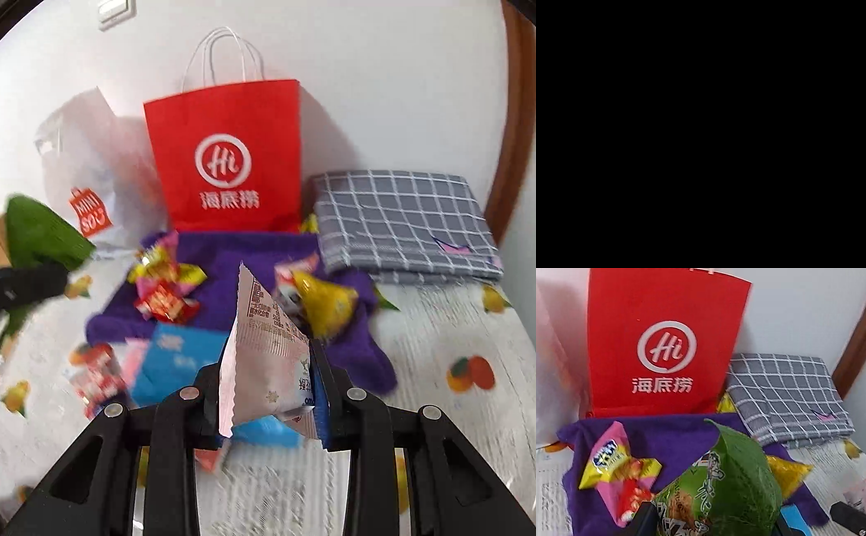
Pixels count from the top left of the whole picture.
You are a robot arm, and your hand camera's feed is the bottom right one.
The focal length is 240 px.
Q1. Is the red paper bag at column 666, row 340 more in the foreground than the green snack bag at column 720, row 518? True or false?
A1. false

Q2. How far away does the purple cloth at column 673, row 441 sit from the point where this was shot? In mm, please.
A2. approximately 398mm

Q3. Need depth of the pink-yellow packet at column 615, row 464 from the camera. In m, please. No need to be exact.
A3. approximately 0.26m

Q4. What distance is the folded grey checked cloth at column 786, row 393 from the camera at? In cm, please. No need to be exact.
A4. approximately 51cm

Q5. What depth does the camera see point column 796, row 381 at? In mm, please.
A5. approximately 556mm

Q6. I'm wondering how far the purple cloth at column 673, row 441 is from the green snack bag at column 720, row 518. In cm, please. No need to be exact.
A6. approximately 32cm

